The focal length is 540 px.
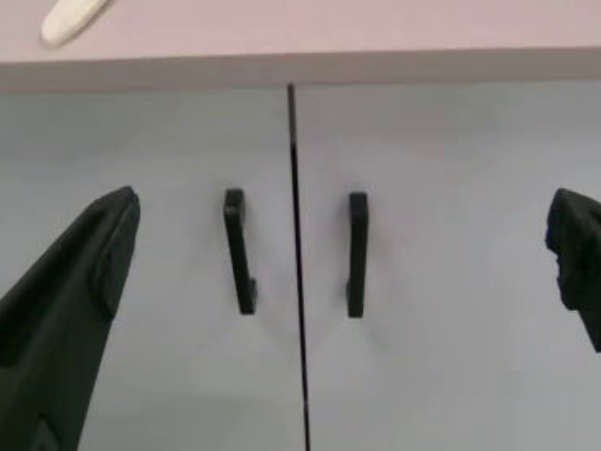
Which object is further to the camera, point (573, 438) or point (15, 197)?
point (573, 438)

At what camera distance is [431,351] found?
430mm

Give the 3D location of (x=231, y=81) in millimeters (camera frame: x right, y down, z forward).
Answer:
(-36, -75, 282)

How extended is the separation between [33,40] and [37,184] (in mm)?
92

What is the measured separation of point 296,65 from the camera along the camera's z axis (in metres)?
0.276

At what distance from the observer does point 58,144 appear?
323 mm

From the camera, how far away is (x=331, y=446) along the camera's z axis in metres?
0.538

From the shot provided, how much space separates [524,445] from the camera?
0.517 metres

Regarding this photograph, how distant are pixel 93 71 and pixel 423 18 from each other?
18.0cm

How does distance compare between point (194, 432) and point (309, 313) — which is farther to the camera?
point (194, 432)

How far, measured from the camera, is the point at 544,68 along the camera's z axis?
0.274 meters

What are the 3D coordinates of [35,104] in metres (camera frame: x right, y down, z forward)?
(-0.150, -0.068, 0.306)

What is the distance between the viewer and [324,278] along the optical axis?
15.06 inches

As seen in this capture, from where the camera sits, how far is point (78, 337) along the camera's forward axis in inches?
3.50

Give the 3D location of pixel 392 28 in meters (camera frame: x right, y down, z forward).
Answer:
(0.049, -0.106, 0.288)

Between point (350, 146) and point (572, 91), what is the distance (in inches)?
4.79

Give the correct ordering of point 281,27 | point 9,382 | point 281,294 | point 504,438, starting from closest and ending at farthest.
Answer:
1. point 9,382
2. point 281,27
3. point 281,294
4. point 504,438

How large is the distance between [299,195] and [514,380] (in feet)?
0.852

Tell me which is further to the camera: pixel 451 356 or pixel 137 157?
pixel 451 356

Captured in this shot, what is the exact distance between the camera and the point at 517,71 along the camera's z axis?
0.275m

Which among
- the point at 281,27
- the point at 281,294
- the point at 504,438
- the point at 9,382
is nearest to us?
the point at 9,382

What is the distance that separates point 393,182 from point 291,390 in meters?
0.238

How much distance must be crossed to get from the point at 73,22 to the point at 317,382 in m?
0.331
